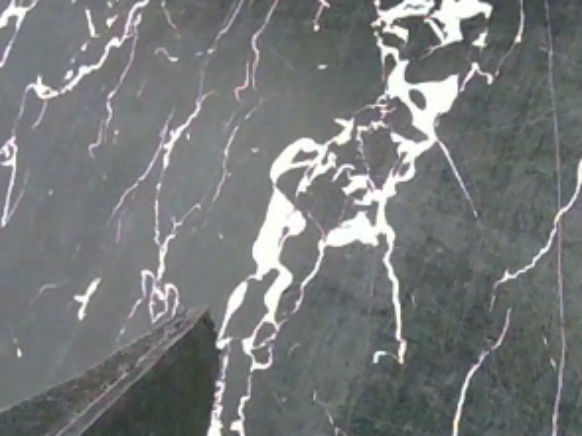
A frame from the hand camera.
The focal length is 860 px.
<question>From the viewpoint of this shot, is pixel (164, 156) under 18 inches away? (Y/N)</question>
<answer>Y</answer>
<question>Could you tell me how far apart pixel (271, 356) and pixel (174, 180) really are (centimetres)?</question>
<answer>8.5</answer>
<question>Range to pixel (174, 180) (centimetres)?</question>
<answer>33.4</answer>
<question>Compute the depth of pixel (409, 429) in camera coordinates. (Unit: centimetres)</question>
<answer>25.3</answer>
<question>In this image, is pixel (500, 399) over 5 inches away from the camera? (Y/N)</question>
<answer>Y</answer>
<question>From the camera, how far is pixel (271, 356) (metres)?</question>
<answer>0.286</answer>
